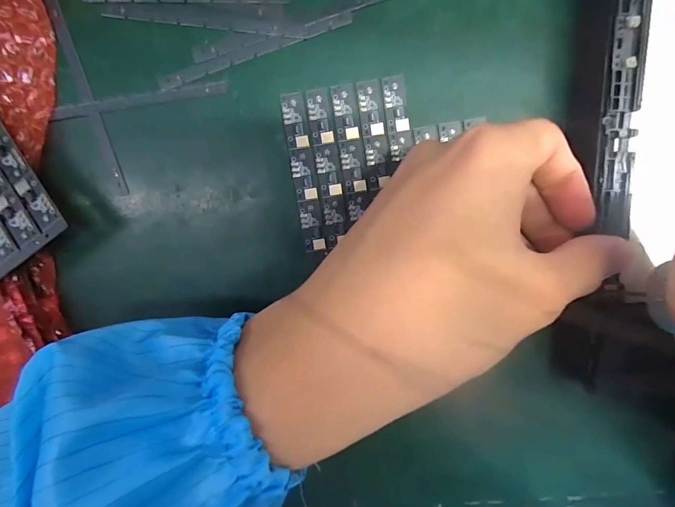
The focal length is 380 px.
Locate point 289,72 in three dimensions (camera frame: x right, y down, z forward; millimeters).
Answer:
(-23, -85, 179)

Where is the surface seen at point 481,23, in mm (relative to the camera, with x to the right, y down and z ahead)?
(67, -107, 177)

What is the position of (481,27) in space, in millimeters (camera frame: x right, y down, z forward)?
(67, -106, 178)

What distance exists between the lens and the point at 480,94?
0.183 m

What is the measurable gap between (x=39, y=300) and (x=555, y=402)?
0.871ft

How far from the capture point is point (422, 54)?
18.0 centimetres

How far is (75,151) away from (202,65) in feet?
0.239

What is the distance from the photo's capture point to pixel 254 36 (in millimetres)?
176

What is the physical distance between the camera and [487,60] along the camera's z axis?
0.180m

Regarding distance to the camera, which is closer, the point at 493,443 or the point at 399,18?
the point at 399,18

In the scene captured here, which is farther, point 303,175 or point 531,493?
point 531,493

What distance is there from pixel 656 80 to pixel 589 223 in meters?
0.083

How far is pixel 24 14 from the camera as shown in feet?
0.549

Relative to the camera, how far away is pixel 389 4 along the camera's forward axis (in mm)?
175

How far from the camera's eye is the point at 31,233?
0.163 metres

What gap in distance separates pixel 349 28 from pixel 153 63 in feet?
0.306

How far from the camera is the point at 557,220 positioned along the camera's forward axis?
0.174 metres

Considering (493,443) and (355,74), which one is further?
(493,443)

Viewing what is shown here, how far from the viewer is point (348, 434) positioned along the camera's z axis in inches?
4.48

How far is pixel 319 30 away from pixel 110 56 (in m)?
0.098

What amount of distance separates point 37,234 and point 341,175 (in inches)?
5.39
